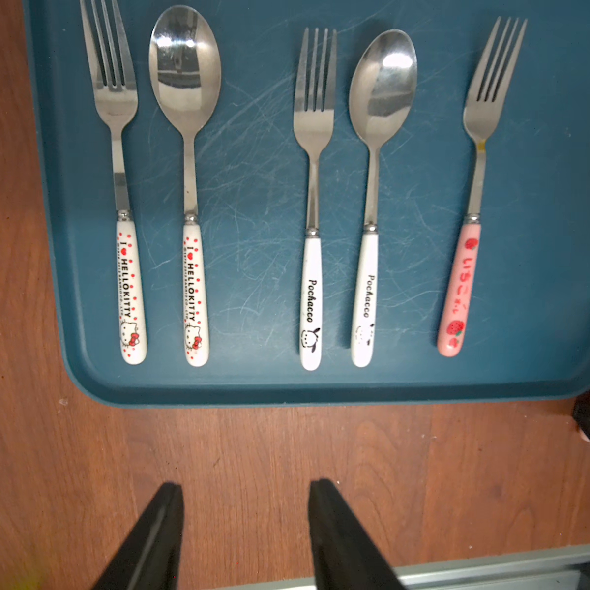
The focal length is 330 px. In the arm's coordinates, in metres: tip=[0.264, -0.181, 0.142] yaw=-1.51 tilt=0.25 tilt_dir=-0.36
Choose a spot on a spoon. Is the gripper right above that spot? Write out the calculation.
Spoon: pixel (182, 50)
Spot straight below the gripper: (232, 331)
Gap right in the picture ≈ -0.022 m
Gap up in the picture ≈ 0.144 m
Picture right, in the arm's axes = (cos(yaw), sin(yaw)) = (cos(-1.51), sin(-1.51)) = (0.061, -0.998)
Picture up, in the arm's axes = (-sin(yaw), cos(yaw)) = (0.998, 0.061)
Move = gap right × picture right + gap up × picture up = -0.022 × (0.061, -0.998) + 0.144 × (0.998, 0.061) = (0.142, 0.031) m
Goal = tip + move = (0.264, -0.181) + (0.142, 0.031) = (0.406, -0.150) m
Length of the move = √(0.142² + 0.031²) = 0.145 m
Lined up (within 0.02 m)? 0.145 ≥ 0.02, so no
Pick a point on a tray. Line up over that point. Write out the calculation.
Tray: pixel (588, 136)
Spot straight below the gripper: (232, 331)
Gap right in the picture ≈ 0.223 m
Gap up in the picture ≈ 0.113 m
Picture right, in the arm's axes = (cos(yaw), sin(yaw)) = (cos(-1.51), sin(-1.51)) = (0.061, -0.998)
Picture up, in the arm's axes = (-sin(yaw), cos(yaw)) = (0.998, 0.061)
Move = gap right × picture right + gap up × picture up = 0.223 × (0.061, -0.998) + 0.113 × (0.998, 0.061) = (0.126, -0.216) m
Goal = tip + move = (0.264, -0.181) + (0.126, -0.216) = (0.390, -0.397) m
Length of the move = √(0.126² + (-0.216)²) = 0.250 m
Already lined up (within 0.02 m)? 0.250 ≥ 0.02, so no
